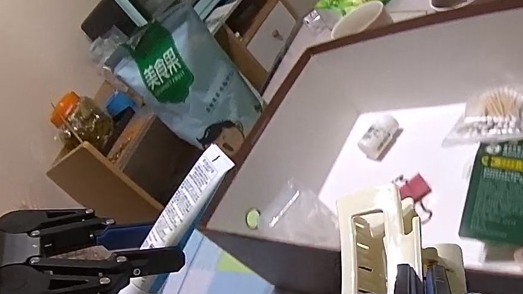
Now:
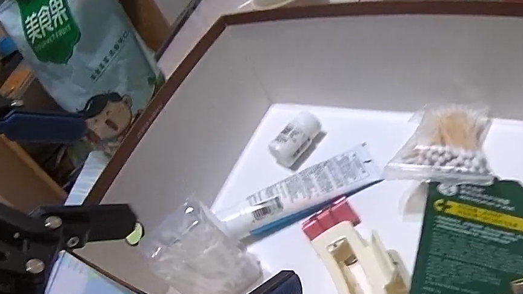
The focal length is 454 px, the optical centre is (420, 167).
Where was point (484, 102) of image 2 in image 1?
[521, 82]
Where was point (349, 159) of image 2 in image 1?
[423, 145]
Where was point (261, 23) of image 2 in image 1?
[338, 49]
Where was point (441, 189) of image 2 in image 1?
[488, 149]
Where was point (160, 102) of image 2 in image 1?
[267, 117]
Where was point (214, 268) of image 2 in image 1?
[317, 234]
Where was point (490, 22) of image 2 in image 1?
[507, 16]
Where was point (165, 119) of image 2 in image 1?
[272, 130]
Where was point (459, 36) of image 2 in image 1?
[487, 32]
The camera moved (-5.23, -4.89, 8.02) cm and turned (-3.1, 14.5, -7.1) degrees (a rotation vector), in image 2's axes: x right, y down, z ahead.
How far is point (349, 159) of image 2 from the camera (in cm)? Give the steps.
Same point in image 1: (423, 145)
Lens distortion: small
Without the rotation = (423, 145) rotated by (3.1, -14.5, 7.1) degrees = (310, 112)
Parallax in y = 112 − 159 = -47 px
Pixels from centre = 112 − 167 = -55 px
Depth = (focal length × move down − pixels from centre × move ahead) / parallax = (454 × (-4.89) − (-55) × 8.02) / (-47) = (-2220.06 − (-441.1)) / (-47) = -1778.96 / (-47) = 37.9 cm
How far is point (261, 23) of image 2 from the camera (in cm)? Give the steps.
Same point in image 1: (338, 49)
Lens distortion: too large to triangulate
Estimated depth ≈ 36.3 cm
